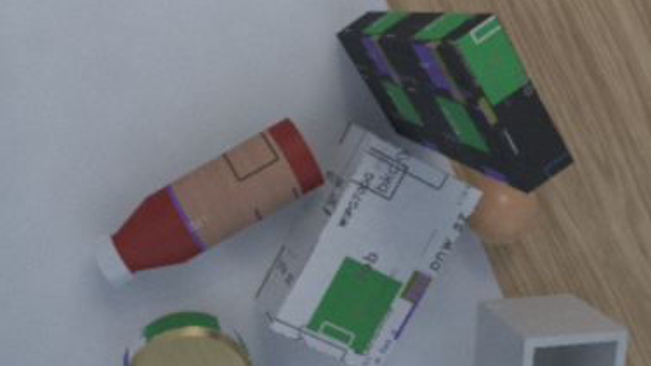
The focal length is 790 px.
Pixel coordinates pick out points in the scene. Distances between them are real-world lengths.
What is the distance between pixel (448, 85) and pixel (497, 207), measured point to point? about 162 mm
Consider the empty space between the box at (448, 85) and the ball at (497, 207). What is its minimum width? about 51 mm
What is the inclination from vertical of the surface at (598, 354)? about 0°
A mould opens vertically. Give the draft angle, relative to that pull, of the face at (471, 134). about 0°
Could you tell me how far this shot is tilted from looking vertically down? about 19°
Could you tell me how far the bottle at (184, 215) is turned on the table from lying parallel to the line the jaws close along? about 27°
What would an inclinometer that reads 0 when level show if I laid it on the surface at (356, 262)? about 0°
